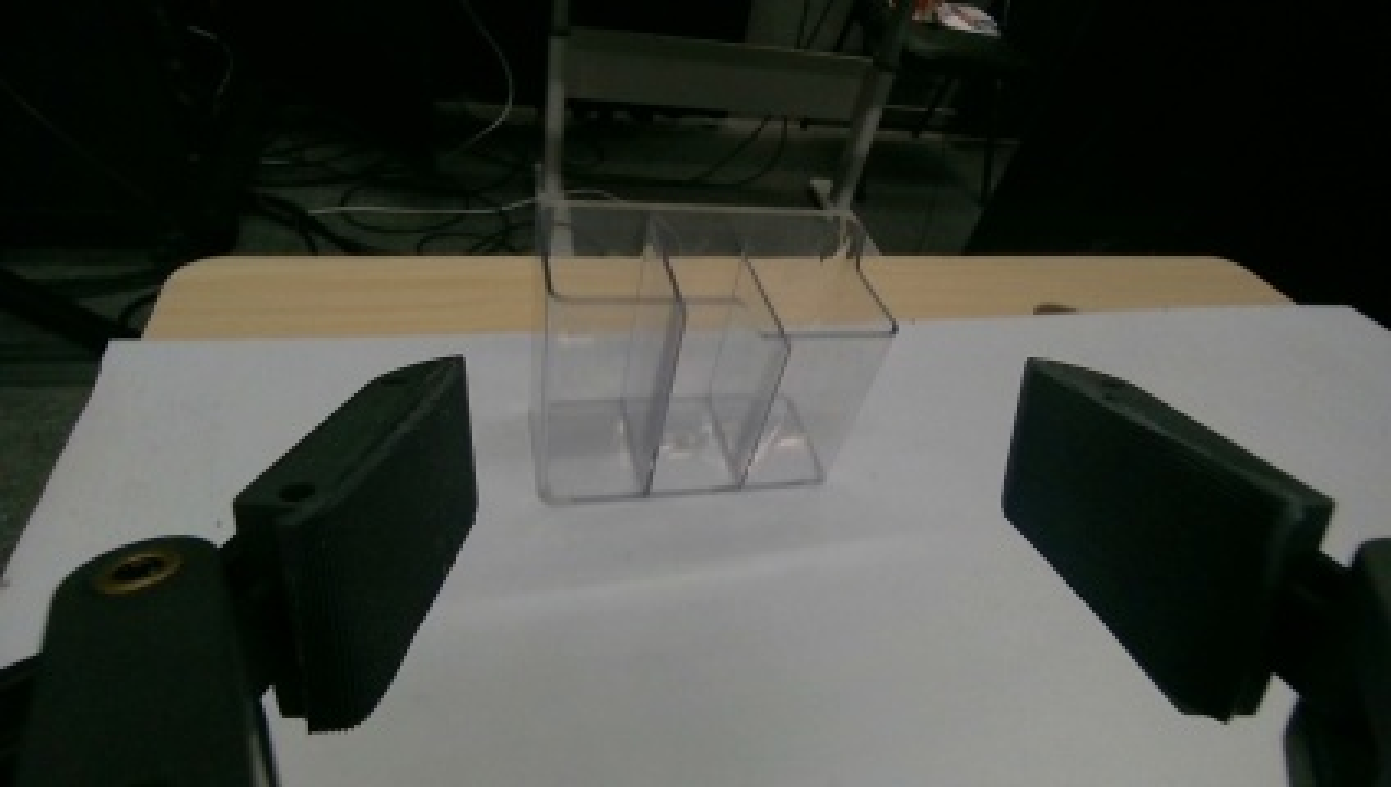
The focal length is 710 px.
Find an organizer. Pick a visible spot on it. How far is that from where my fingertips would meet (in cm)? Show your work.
Where the fingertips would meet: pixel (759, 406), depth ≈ 11.2 cm
Organizer: pixel (716, 329), depth ≈ 23.9 cm
Ahead = object depth - fingertip depth = 23.9 - 11.2 = 12.7 cm
Right of the fingertips ≈ -0.3 cm
Down from the fingertips ≈ -2.4 cm
Straight-line distance = √(ahead² + right² + down²) = √(12.7² + (-0.3)² + (-2.4)²) = 12.9 cm
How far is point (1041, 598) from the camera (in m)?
0.29
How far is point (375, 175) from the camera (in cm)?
152.7
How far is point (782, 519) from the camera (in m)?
0.30
